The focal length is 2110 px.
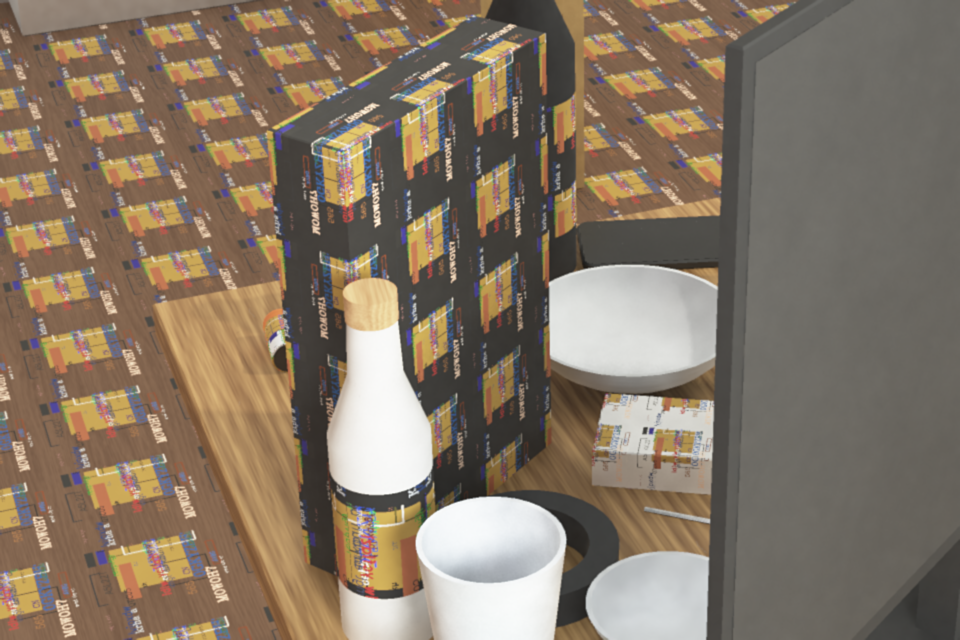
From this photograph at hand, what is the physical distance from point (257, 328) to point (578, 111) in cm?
163.9

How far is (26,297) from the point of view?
299.6 cm

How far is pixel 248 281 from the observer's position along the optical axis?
301.7 centimetres

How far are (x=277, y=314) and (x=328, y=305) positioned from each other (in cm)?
34.6

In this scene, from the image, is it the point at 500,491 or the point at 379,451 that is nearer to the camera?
the point at 379,451

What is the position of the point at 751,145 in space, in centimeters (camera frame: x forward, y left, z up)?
(82.6, -10.7, 6.8)

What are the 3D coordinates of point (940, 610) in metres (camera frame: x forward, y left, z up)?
(1.230, -0.269, -0.170)

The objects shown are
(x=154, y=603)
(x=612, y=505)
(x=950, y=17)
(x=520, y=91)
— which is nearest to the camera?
(x=950, y=17)

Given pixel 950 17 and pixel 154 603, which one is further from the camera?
pixel 154 603

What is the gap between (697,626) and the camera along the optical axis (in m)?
1.263

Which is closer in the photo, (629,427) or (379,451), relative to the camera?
(379,451)

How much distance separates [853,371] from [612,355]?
0.566m

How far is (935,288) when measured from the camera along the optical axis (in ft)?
3.353

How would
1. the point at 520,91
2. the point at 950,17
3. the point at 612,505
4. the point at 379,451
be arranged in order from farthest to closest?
the point at 612,505
the point at 520,91
the point at 379,451
the point at 950,17

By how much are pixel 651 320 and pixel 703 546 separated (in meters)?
0.270

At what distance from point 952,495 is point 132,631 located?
1.393 m

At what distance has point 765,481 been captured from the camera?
929 mm

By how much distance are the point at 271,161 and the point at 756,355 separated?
0.399 metres

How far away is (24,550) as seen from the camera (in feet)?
8.122

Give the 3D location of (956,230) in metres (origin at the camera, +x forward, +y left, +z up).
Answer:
(1.021, -0.231, 0.043)

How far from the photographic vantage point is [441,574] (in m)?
1.137

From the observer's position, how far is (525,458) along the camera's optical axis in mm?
1419

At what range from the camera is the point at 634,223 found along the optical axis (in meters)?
1.699
